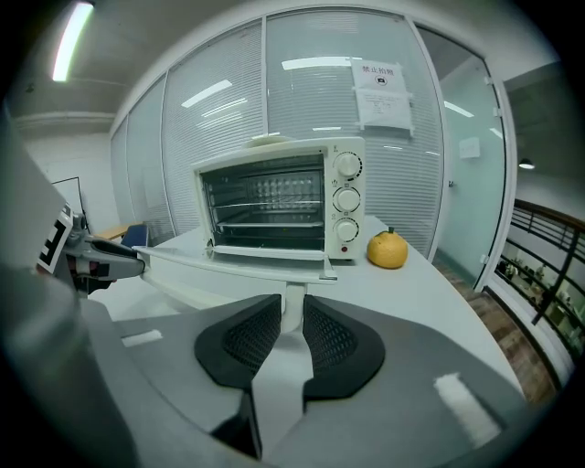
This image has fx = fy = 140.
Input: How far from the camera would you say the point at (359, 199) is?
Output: Approximately 24.0cm
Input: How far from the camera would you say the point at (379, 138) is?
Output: Approximately 58.1cm
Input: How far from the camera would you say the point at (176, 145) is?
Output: Approximately 82.1cm
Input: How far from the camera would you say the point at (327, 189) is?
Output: Approximately 25.4cm
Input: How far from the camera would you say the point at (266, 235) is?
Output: Approximately 39.7cm
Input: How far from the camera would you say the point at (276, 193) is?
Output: Approximately 51.7cm
